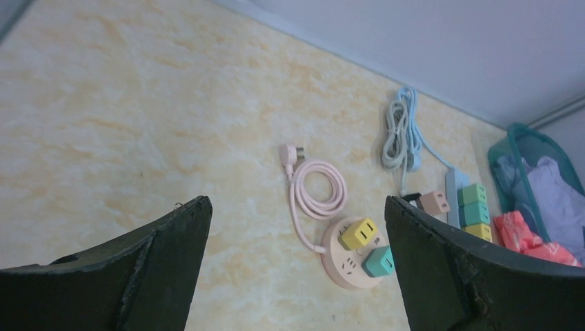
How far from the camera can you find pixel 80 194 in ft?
1.168

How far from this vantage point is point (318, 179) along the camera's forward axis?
513 millimetres

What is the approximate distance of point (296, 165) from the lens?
50.2 centimetres

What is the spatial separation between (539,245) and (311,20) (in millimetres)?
650

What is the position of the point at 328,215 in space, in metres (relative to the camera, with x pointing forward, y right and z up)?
(0.487, 0.051, -0.081)

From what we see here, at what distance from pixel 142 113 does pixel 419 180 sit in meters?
0.531

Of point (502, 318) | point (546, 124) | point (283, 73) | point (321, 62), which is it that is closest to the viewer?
point (502, 318)

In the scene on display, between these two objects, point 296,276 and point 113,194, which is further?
point 296,276

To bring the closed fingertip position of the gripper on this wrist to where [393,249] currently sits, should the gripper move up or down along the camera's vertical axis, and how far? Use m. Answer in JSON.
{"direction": "down", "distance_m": 0.019}

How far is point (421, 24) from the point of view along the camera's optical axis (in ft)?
2.064

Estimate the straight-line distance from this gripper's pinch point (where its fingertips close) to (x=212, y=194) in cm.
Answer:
30.2

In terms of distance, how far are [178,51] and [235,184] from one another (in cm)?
25.3

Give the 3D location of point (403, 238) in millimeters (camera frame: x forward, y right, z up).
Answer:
(124, 44, -31)

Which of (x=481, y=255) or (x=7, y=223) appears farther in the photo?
(x=7, y=223)

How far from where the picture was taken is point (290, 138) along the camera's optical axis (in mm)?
525

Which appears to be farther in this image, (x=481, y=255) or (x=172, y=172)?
(x=172, y=172)

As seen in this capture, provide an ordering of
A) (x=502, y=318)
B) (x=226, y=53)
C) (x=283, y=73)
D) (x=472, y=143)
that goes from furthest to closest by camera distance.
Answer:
(x=472, y=143) > (x=283, y=73) > (x=226, y=53) > (x=502, y=318)

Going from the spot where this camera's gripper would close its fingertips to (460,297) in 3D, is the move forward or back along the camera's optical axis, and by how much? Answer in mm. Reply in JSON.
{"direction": "back", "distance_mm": 67}

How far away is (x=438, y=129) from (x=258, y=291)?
22.96 inches

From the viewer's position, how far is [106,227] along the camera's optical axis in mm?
353

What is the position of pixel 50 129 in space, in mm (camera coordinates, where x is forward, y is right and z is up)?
(371, -311, 45)

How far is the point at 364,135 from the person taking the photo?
2.000ft

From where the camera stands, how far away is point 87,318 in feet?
0.204

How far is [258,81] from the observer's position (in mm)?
548

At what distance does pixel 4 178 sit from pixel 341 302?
17.73 inches

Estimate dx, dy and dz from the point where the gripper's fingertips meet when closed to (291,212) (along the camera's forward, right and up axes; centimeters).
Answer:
(31.7, -0.9, -5.4)

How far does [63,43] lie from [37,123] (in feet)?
0.443
